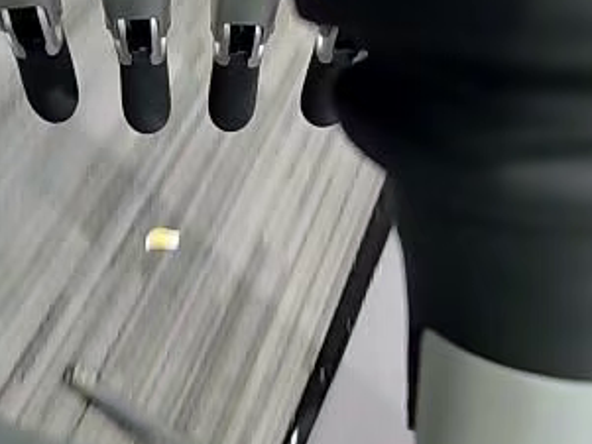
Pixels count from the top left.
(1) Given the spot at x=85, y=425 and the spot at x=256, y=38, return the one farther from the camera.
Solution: The spot at x=85, y=425
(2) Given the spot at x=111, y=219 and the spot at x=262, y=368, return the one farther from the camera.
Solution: The spot at x=262, y=368
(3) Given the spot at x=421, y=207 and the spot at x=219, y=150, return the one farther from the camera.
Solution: The spot at x=219, y=150
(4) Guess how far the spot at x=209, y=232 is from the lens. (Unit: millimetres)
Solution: 871 millimeters
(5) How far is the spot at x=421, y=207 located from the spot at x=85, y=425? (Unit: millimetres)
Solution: 727 millimeters
